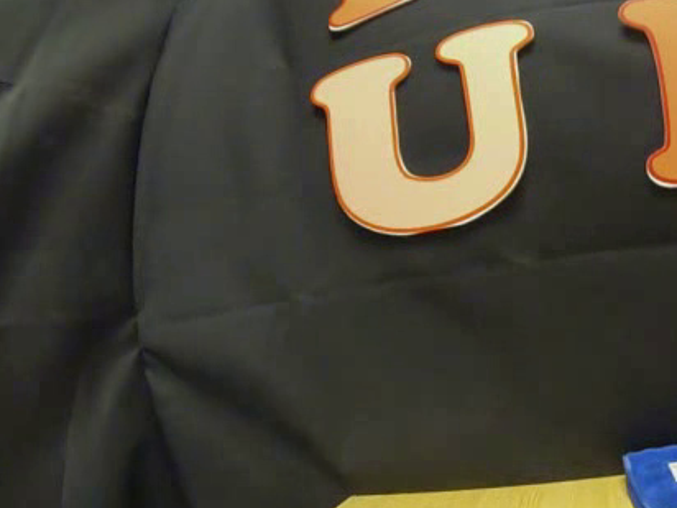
Is the separation between the point at (577, 429) and the camera under 100 centimeters? Write 1 for yes and 0 for no.

1

quick q: the point at (548, 219) under 100 centimeters from the cam? Write 1 for yes and 0 for no.

1

Less than 200 centimeters between the lens and the point at (393, 286)? Write 1 for yes and 0 for no.

1

